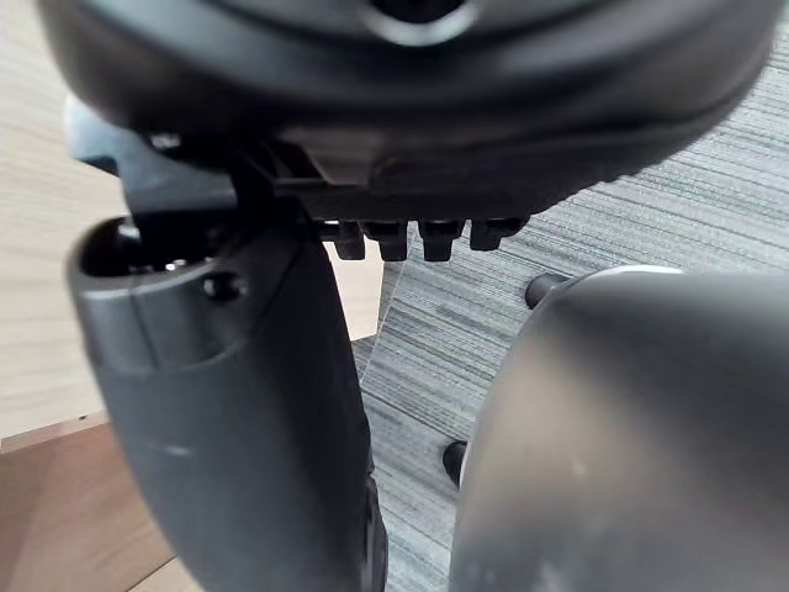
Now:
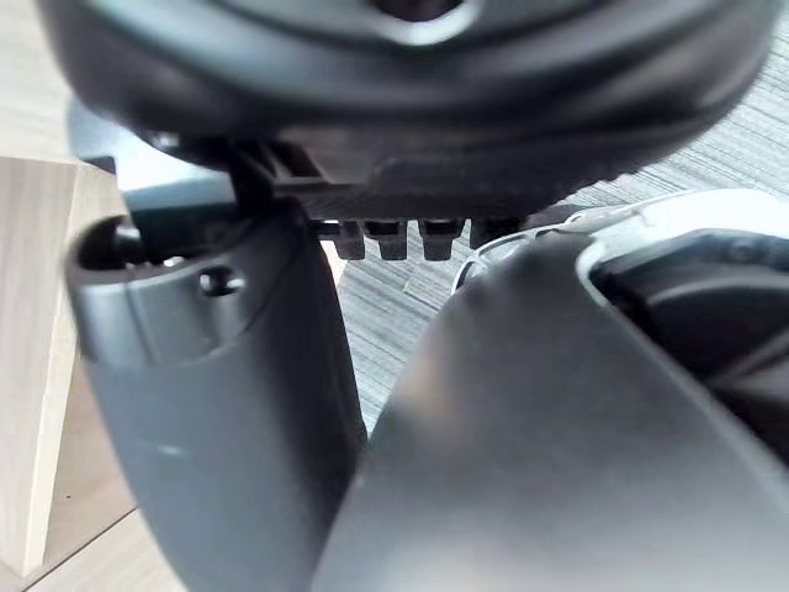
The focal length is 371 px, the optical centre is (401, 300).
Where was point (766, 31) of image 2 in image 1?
on the gripper
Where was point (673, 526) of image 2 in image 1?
out of view
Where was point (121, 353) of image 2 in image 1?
moved
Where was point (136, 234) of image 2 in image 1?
on the gripper
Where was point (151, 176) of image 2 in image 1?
moved
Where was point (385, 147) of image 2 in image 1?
on the gripper
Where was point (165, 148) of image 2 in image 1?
moved
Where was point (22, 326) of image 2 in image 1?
out of view
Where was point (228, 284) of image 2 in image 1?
moved
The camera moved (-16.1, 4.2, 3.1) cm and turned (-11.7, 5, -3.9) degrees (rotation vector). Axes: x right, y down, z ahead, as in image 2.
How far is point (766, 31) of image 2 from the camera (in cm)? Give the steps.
In image 1: it moves with the camera, so can't triangulate
Estimated depth ≈ 4.7 cm
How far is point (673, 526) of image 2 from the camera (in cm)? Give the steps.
In image 1: out of view, so can't triangulate
Estimated depth ≈ 4.4 cm
